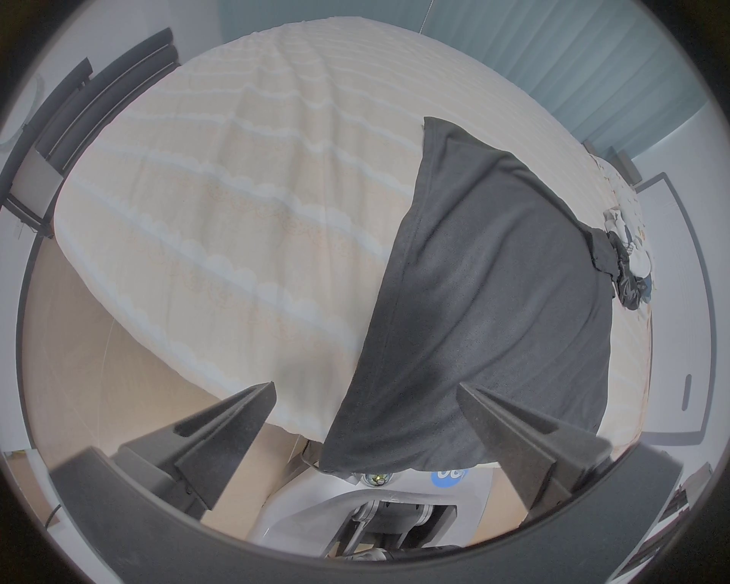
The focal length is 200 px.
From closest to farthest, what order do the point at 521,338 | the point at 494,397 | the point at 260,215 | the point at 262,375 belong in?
the point at 494,397 < the point at 262,375 < the point at 260,215 < the point at 521,338

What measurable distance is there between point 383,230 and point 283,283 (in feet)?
0.298

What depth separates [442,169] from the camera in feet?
0.627

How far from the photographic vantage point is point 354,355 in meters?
0.137

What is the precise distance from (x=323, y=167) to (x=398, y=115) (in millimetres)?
154

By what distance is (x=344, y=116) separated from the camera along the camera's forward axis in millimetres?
186

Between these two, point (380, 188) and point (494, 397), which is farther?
point (380, 188)

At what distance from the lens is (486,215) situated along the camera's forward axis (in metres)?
0.191

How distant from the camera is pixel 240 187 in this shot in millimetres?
146

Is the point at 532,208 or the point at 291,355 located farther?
the point at 532,208

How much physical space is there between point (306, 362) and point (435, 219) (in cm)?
16.3

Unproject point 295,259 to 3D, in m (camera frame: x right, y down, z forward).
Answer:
(-0.051, -0.025, 0.143)

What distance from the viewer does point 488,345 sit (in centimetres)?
15.5

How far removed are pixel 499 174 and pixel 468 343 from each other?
239 millimetres

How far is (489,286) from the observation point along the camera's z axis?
0.171 m

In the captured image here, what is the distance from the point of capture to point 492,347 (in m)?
0.156

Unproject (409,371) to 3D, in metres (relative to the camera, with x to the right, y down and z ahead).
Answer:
(0.033, 0.058, 0.137)

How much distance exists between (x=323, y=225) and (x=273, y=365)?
4.43 inches

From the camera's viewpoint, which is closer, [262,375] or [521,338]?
[262,375]

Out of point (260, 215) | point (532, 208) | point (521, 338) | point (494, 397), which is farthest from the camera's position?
point (532, 208)

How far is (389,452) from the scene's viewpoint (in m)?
0.128

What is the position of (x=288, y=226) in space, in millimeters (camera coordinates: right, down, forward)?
(-60, -52, 147)

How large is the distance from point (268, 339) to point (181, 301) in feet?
0.263
